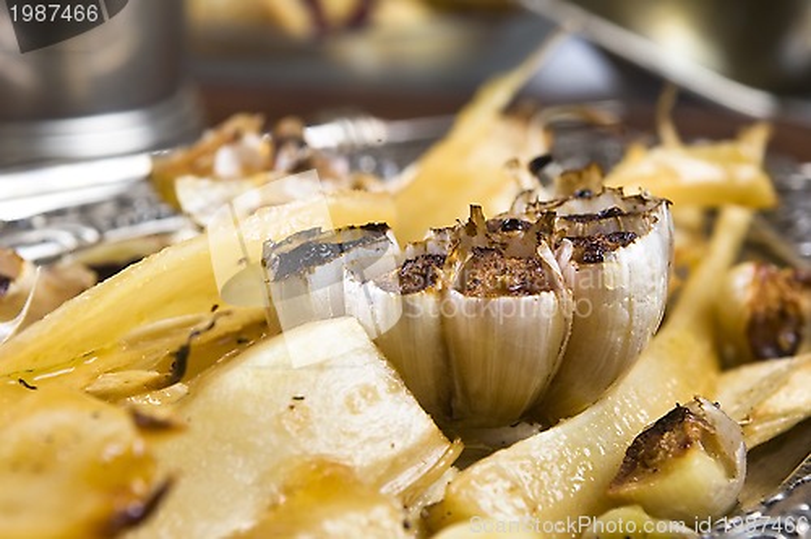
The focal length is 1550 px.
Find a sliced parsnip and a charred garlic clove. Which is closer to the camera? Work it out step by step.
Sliced parsnip: at (471, 161), depth ≈ 26.2 cm
Charred garlic clove: at (609, 289), depth ≈ 18.8 cm
Depths: 18.8 < 26.2
Closer: charred garlic clove
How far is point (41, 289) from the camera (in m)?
0.218
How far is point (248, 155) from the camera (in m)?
0.260
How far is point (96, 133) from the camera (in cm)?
35.0
